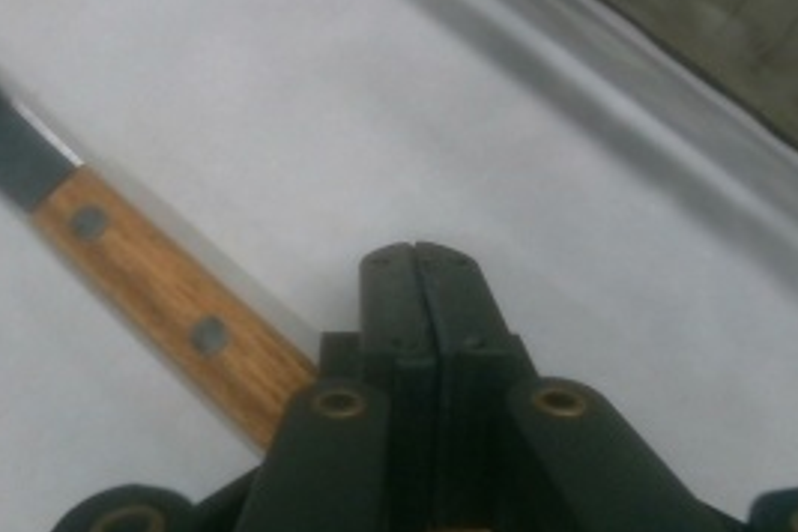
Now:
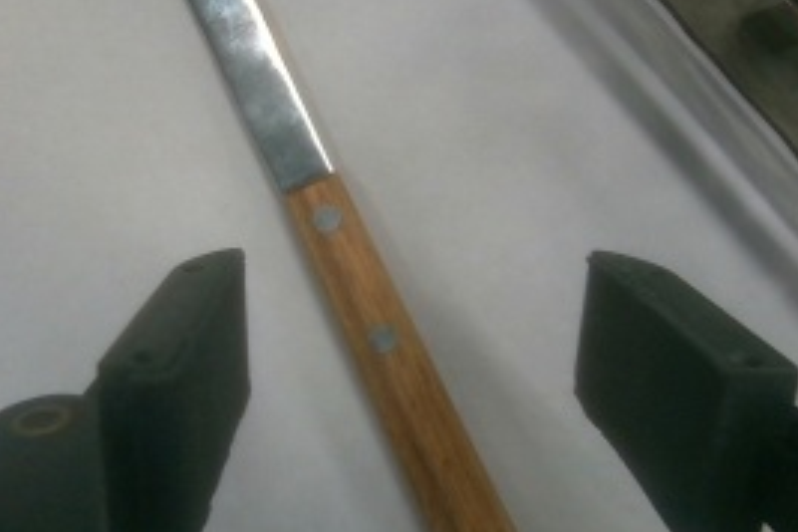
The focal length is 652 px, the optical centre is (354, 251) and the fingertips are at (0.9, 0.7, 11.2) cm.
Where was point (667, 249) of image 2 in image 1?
[528, 177]
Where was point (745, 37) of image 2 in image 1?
out of view
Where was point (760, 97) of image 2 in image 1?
out of view
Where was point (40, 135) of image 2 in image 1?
out of view
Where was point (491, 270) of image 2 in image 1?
[321, 246]
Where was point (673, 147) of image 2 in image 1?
[513, 60]
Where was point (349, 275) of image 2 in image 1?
[139, 276]
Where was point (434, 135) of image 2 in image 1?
[223, 99]
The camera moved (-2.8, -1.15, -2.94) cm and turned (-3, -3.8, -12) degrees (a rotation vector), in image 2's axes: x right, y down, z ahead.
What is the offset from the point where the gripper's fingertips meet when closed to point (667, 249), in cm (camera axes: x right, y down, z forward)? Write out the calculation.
In image 1: (528, 177)
Lens distortion: small
Corrected for the turn = (528, 177) rotated by (3, 3.8, 12) degrees = (592, 184)
Disparity in x = 592 − 667 = -75 px
Pixels from centre = 592 − 354 = 238 px
Depth = (focal length × move right − pixels from centre × move ahead) ÷ disparity = (652 × (-2.8) − 238 × (-2.94)) ÷ (-75) = (-1825.6 − (-699.72)) ÷ (-75) = -1125.88 ÷ (-75) = 15.0 cm
Right of the camera = (x − centre x) × depth ÷ focal length = (667 − 354) × 15.0 ÷ 652 = 7.2 cm
Down from the camera = (y − centre y) × depth ÷ focal length = (249 − 251) × 15.0 ÷ 652 = 0.0 cm
From the fingertips = (right, down, depth) − fingertips = (7.2, 0.0, 15.0) − (0.9, 0.7, 11.2) = (6.3, -0.7, 3.8) cm
Between the fingers? no
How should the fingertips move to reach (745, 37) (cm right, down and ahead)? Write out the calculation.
In image 1: out of view, so can't triangulate
Estimated depth ≈ 14.0 cm
Right of the camera = (x − centre x) × depth ÷ focal length = (745 − 354) × 14.0 ÷ 652 = 8.4 cm
Down from the camera = (y − centre y) × depth ÷ focal length = (37 − 251) × 14.0 ÷ 652 = -4.6 cm
From the fingertips = (right, down, depth) − fingertips = (8.4, -4.6, 14.0) − (0.9, 0.7, 11.2) = (7.5, -5.3, 2.8) cm
Between the fingers? no
